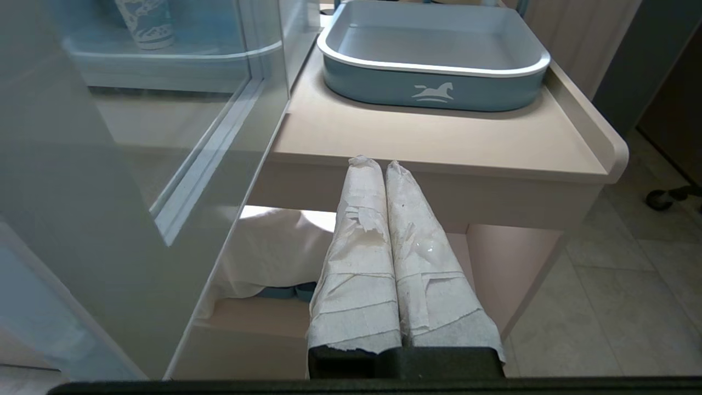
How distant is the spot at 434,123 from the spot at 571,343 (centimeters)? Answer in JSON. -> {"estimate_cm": 111.8}
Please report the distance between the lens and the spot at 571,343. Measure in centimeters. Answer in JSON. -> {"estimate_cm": 118.7}
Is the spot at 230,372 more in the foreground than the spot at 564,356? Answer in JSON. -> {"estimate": true}
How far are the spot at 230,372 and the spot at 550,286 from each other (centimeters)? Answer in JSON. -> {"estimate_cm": 114.2}
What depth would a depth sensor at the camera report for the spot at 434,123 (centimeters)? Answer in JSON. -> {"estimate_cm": 47.8}
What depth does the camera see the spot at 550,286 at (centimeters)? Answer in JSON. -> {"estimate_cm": 132.3}
